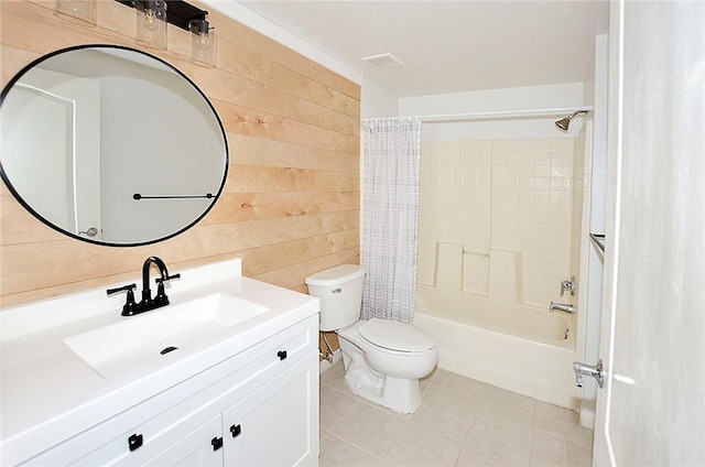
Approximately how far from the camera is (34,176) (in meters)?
1.15

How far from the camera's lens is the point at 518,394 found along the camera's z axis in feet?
7.80

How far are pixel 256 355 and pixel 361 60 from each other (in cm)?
201

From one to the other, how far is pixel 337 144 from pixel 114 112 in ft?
4.69

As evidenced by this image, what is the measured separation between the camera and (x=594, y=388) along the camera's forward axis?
207cm

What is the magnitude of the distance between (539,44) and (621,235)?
6.16 ft

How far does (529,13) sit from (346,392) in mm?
2424

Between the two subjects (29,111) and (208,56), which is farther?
(208,56)

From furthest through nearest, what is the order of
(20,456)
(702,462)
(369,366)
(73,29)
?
(369,366) > (73,29) > (20,456) > (702,462)

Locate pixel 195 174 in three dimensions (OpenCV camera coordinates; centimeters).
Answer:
(-72, -27, 164)

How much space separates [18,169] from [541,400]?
2.87 meters

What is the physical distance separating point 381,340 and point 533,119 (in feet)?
7.21

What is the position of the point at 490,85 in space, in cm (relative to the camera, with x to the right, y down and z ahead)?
(114, -123, 295)

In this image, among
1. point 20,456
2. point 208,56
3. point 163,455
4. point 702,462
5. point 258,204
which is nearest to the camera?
point 702,462

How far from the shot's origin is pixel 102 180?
134cm

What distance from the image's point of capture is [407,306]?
2.60 m

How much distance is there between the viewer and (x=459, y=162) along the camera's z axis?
3.24 m

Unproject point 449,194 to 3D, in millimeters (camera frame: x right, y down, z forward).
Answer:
(907, -364, 3312)

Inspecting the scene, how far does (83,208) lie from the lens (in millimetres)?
1276

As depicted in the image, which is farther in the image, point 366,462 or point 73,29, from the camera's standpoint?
point 366,462

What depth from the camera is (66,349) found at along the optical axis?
3.41ft

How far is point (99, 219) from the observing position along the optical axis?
132 cm

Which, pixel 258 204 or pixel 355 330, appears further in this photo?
pixel 355 330
